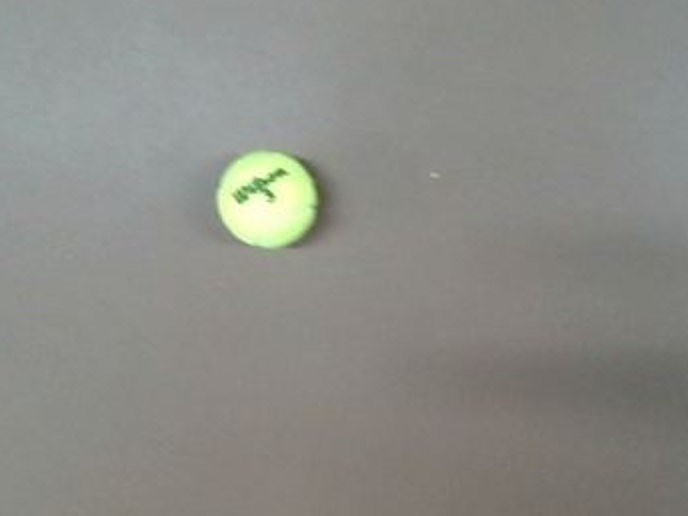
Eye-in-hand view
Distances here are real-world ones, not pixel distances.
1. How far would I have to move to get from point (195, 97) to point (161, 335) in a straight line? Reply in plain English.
7 in or so.
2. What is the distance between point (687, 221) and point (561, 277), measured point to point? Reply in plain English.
4 in or so.
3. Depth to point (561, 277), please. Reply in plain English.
I'd say 23 in.
